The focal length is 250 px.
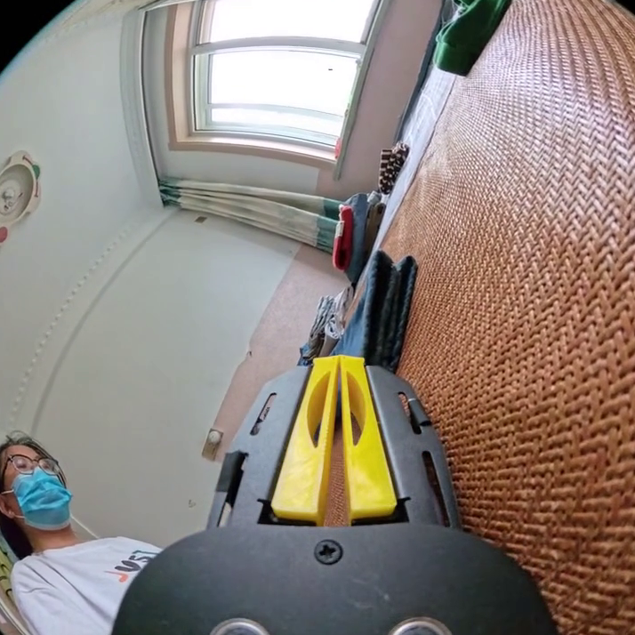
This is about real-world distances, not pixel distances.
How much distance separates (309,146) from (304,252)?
105.0 cm

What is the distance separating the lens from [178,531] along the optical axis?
1.151 meters

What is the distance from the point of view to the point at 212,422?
1.582 meters

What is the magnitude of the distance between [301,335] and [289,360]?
236mm

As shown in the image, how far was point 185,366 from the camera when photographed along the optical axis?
70.47 inches

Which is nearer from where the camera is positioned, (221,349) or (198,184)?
(221,349)

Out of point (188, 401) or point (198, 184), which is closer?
point (188, 401)

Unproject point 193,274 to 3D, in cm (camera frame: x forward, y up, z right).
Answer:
(227.1, 43.8, -118.1)

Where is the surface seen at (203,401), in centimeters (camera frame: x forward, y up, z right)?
(166.1, -57.3, -84.5)

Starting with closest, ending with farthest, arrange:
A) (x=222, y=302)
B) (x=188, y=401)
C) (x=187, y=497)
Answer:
1. (x=187, y=497)
2. (x=188, y=401)
3. (x=222, y=302)

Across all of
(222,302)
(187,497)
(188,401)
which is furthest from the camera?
(222,302)

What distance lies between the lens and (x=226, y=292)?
2.185 meters

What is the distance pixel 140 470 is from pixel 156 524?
0.402 meters

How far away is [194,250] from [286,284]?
3.580 feet

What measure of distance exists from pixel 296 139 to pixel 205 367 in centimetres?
219.7

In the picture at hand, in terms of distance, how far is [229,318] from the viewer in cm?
203.9

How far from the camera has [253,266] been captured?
2364mm

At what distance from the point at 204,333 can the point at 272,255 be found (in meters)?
0.991

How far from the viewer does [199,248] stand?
246.0 cm

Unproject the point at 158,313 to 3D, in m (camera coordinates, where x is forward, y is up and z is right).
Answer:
(2.020, 0.084, -1.408)

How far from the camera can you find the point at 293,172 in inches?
87.09

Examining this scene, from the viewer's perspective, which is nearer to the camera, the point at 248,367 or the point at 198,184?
the point at 248,367

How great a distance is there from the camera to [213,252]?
2.438 meters
